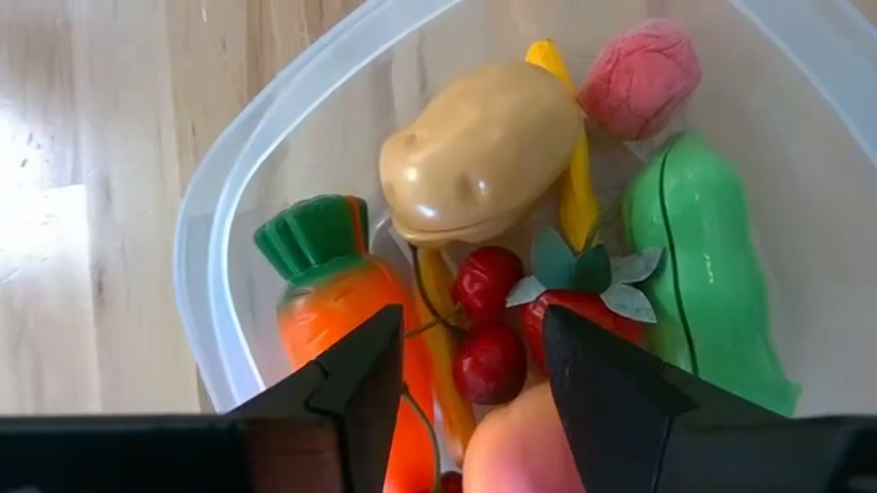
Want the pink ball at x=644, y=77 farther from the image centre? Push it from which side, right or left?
left

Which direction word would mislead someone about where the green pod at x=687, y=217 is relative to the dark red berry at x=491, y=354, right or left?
left

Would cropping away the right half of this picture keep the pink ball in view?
no

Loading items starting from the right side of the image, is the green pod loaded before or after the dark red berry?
before

